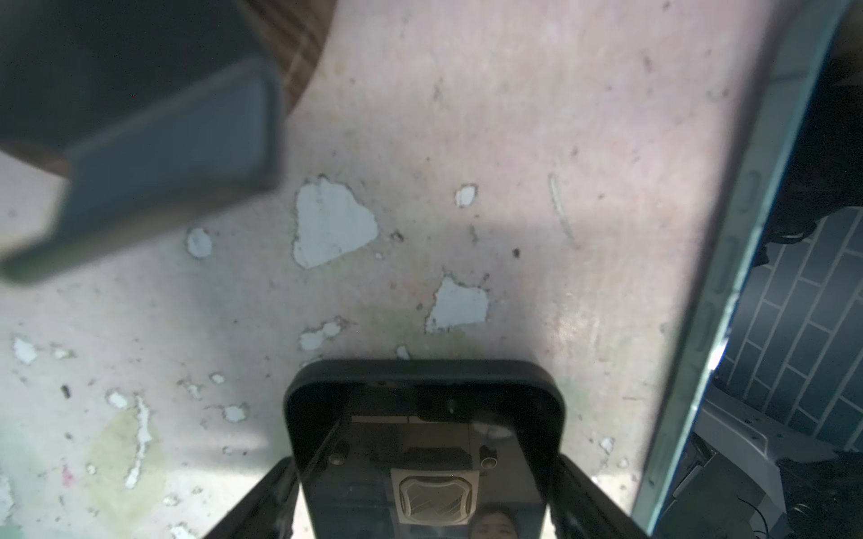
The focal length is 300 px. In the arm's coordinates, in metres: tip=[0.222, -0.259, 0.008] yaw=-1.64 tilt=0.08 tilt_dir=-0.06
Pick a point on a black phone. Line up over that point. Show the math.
Black phone: pixel (427, 444)
Going straight down, the gripper lands at: (417, 470)
Error right in the image ≈ 0.003 m
Error up in the image ≈ 0.017 m
Image right, in the arm's axes = (cos(yaw), sin(yaw)) = (cos(-1.64), sin(-1.64)) = (-0.069, -0.998)
Image up, in the arm's axes = (-sin(yaw), cos(yaw)) = (0.998, -0.069)
Move = error right · image right + error up · image up = 0.003 · (-0.069, -0.998) + 0.017 · (0.998, -0.069) = (0.017, -0.004) m
Target = tip + move = (0.222, -0.259) + (0.017, -0.004) = (0.239, -0.263) m
Distance to move = √(0.017² + (-0.004)²) = 0.017 m
Lined up already (within 0.02 m)? 0.017 < 0.02, so yes
